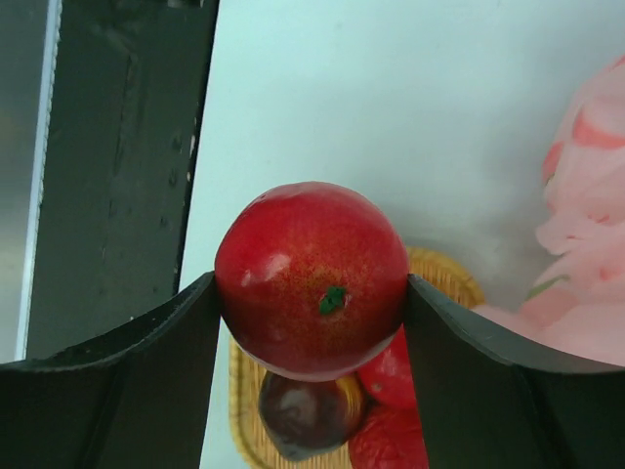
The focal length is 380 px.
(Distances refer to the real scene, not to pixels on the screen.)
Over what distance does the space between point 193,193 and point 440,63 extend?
22.0 cm

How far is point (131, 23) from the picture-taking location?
0.991 feet

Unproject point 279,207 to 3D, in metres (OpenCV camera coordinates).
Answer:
(-0.012, -0.008, 0.125)

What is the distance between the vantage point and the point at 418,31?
292mm

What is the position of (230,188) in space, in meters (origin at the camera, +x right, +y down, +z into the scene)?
(-0.069, -0.035, 0.308)

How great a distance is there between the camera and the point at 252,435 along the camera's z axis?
1.009 feet

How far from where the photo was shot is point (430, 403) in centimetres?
10.9

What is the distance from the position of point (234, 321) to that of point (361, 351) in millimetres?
43

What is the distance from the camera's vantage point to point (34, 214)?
31.5cm

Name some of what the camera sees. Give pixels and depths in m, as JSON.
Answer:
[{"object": "crowded mat", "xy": [444, 273], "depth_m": 0.288}, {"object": "worktop", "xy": [391, 99], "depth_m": 0.296}]

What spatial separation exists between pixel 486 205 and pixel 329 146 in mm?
132

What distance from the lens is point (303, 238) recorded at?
4.61 inches

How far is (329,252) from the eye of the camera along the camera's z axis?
0.382ft

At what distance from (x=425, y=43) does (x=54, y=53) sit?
11.63 inches

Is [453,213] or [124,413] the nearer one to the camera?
[124,413]

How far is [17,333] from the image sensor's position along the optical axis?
0.32 m
